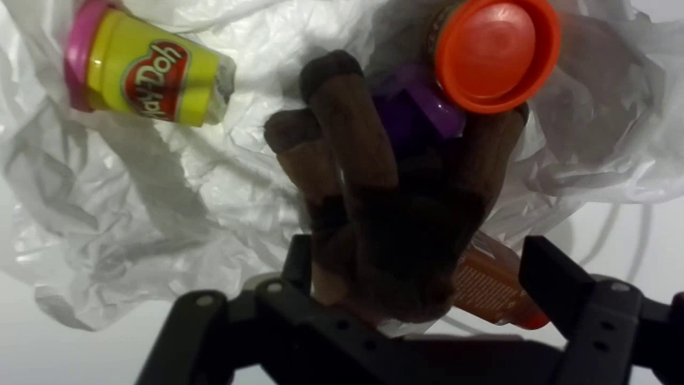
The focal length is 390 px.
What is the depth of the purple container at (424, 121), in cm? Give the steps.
Physical span ≈ 4.1 cm
Opposite edges: (402, 66), (434, 143)
Apparent span = √((434 − 402)² + (143 − 66)²) = 83 px
Depth = focal length × physical span / apparent span = 390 × 4.1 / 83 = 19.3 cm
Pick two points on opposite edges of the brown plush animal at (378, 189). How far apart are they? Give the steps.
Physical span ≈ 11.4 cm
Opposite edges: (274, 151), (479, 226)
Apparent span = √((479 − 274)² + (226 − 151)²) = 218 px
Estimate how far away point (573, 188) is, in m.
0.220
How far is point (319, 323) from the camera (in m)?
0.091
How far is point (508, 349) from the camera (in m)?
0.092
